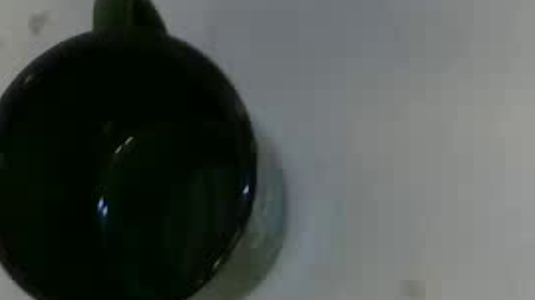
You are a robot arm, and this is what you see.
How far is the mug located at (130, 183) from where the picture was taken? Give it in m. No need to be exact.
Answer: 0.45
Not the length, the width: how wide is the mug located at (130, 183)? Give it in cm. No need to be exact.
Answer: 10
